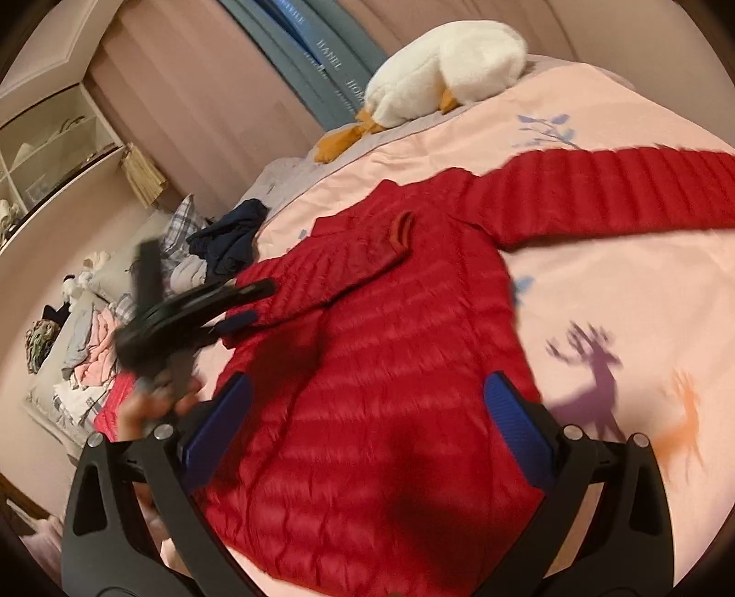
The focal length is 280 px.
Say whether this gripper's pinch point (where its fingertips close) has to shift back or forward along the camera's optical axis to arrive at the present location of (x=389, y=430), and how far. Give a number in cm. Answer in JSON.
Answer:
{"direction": "forward", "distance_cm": 4.2}

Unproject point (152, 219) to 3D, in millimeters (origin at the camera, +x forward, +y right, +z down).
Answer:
(1361, -1367, -457)

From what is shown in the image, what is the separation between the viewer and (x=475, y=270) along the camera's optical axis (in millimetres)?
233

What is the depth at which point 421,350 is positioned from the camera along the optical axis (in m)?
0.209

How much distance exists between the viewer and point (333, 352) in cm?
26.5

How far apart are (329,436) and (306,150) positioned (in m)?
1.433

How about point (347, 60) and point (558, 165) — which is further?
point (347, 60)

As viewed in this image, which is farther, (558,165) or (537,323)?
(558,165)

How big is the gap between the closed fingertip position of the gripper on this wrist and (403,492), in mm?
82

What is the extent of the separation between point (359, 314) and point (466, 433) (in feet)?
0.541

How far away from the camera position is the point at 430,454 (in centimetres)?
14.4

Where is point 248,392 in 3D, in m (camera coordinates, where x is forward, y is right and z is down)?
(0.104, -0.049, 0.042)

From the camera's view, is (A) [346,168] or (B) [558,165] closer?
(B) [558,165]

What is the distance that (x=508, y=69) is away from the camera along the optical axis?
447 mm

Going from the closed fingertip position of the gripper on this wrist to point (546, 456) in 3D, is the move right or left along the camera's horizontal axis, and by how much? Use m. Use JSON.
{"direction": "right", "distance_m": 0.051}

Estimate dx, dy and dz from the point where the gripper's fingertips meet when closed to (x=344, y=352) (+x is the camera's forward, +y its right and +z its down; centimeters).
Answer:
(12.6, -2.2, 1.9)

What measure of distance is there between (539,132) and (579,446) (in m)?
0.522

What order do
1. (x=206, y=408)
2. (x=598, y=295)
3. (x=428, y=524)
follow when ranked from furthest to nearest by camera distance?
(x=598, y=295) > (x=428, y=524) > (x=206, y=408)

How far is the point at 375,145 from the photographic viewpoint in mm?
615

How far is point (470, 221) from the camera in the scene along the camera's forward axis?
0.913 ft

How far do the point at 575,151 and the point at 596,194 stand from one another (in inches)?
3.50

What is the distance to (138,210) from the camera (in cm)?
134.6

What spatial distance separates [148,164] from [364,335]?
179.0cm

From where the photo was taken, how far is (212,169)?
4.476ft

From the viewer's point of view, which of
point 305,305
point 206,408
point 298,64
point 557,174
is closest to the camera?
point 206,408

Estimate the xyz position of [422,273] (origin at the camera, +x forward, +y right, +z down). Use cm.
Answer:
(26.6, 5.2, -1.7)

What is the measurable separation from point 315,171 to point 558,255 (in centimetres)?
85.5
